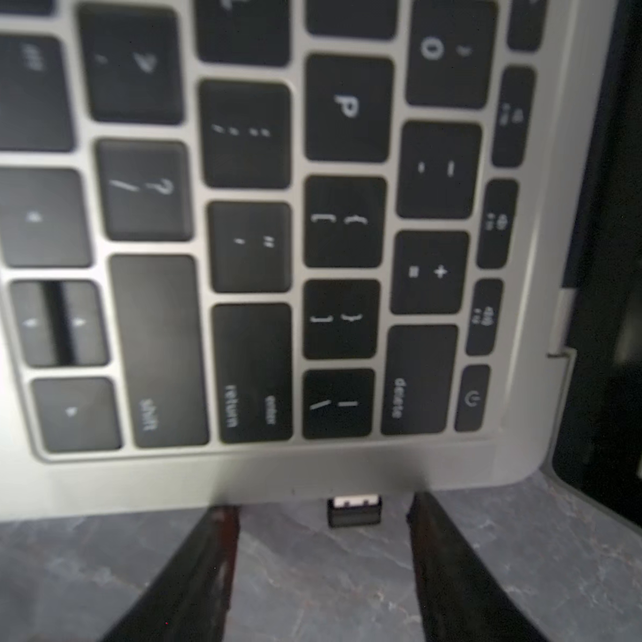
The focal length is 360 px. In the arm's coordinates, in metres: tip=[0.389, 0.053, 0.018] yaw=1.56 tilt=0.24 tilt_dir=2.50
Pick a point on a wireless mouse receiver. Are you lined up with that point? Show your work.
Wireless mouse receiver: pixel (353, 510)
Spot straight below the gripper: (321, 512)
Offset right in the picture ≈ 0.008 m
Offset up in the picture ≈ 0.001 m
Picture right, in the arm's axes = (cos(yaw), sin(yaw)) = (cos(1.56), sin(1.56)) = (0.011, 1.000)
Picture up, in the arm's axes = (-sin(yaw), cos(yaw)) = (-1.000, 0.011)
Move = offset right × picture right + offset up × picture up = 0.008 × (0.011, 1.000) + 0.001 × (-1.000, 0.011) = (-0.001, 0.008) m
New position = tip + move = (0.389, 0.053) + (-0.001, 0.008) = (0.388, 0.061) m
Length of the move = √((-0.001)² + 0.008²) = 0.008 m
Lined up (within 0.02 m)? 0.008 < 0.02, so yes
